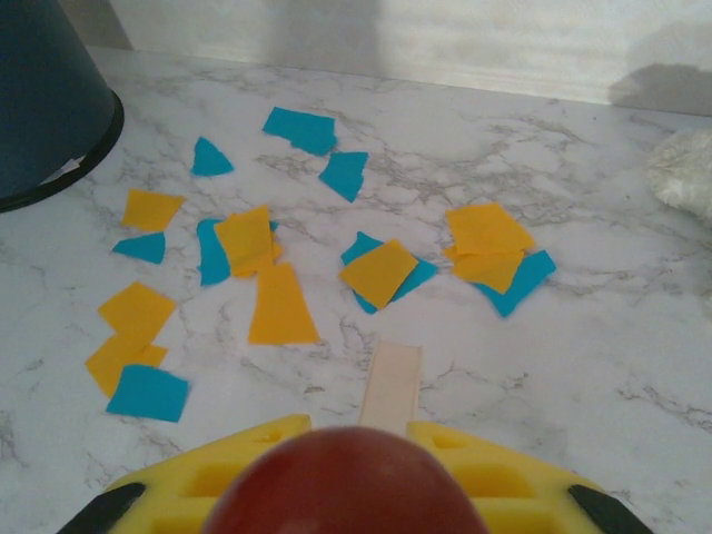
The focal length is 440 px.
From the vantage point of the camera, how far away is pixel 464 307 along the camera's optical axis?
358 millimetres

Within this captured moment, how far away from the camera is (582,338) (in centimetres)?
33.8

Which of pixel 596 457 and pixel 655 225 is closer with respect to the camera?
pixel 596 457

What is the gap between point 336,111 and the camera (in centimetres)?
50.4

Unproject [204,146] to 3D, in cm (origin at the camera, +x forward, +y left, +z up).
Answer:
(48.0, 16.7, 13.7)

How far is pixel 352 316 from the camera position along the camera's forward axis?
0.36 meters

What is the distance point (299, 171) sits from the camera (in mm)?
451

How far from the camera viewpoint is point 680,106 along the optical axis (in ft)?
1.54

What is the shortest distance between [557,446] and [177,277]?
0.33m

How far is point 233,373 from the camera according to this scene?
1.097 feet

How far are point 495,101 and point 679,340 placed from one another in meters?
0.31

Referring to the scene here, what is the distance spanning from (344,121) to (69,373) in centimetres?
36.0

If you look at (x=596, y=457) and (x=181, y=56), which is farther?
(x=181, y=56)

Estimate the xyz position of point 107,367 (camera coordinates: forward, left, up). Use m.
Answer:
(0.341, 0.195, -0.076)

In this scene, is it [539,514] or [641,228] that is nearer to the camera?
[539,514]

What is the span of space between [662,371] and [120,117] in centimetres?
59.1

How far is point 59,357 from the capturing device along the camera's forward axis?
1.140 feet
